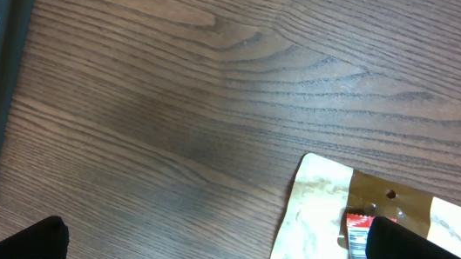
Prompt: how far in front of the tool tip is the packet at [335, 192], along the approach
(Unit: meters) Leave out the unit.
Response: 0.124

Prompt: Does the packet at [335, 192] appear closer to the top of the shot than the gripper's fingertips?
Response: yes

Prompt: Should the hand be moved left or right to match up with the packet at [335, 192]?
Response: right

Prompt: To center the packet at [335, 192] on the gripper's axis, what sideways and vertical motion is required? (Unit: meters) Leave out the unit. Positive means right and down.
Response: (0.105, 0.080)

